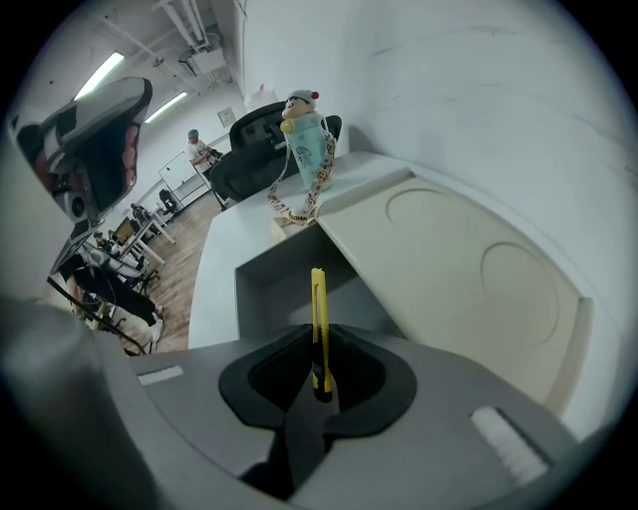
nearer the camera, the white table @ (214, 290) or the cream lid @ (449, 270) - The cream lid
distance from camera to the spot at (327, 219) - 15.0 cm
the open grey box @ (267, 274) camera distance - 17.8 cm
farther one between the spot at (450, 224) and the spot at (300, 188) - The spot at (300, 188)
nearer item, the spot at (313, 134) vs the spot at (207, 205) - The spot at (313, 134)
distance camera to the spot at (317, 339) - 9.8 cm
